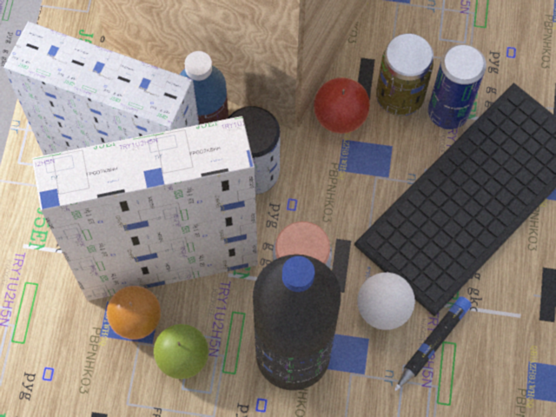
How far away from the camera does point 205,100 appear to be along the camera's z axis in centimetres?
135.7

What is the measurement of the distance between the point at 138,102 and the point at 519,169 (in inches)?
20.44

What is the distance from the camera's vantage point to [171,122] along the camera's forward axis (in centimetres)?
118.3

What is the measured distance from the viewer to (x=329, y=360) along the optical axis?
138.0 centimetres

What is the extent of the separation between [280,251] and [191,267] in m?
0.118

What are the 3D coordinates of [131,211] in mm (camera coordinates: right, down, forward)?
(-147, 3, 1183)

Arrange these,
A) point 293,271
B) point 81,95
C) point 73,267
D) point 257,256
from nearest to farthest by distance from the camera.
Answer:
point 293,271 → point 81,95 → point 73,267 → point 257,256

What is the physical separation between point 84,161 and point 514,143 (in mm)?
581

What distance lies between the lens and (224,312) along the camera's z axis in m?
1.407

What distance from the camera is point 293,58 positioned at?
132.0 cm

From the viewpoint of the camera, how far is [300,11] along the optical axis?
1.225 m

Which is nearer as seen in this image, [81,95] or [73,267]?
[81,95]

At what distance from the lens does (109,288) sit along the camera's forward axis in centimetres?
138.8

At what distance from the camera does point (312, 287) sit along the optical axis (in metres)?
1.120

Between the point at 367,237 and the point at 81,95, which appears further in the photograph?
the point at 367,237

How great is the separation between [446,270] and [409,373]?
0.444 feet

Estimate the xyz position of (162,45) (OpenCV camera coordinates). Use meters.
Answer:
(-0.143, -0.201, 1.456)
